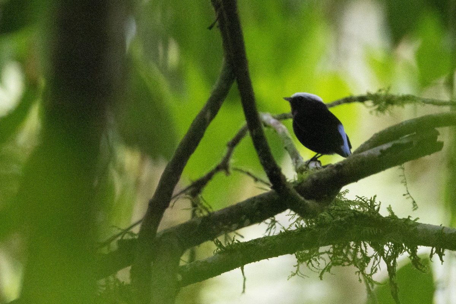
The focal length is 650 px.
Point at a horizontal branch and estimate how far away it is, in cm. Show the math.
Location: (307, 188)
Opposite edges: (97, 276), (455, 122)
Apparent size = sqrt((455 - 97)**2 + (276 - 122)**2) = 390 px
Physical size ~ 40.4 cm
Depth = focal length * physical size / apparent size = 650 * 40.4 / 390 = 67.3 cm
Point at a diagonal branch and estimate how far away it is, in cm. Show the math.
Location: (175, 173)
Opposite edges: (133, 280), (228, 63)
Apparent size = sqrt((228 - 133)**2 + (280 - 63)**2) = 237 px
Physical size ~ 23.8 cm
Depth = focal length * physical size / apparent size = 650 * 23.8 / 237 = 65.3 cm
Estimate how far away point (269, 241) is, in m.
0.67
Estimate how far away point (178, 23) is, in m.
0.93
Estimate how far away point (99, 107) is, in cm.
58.4
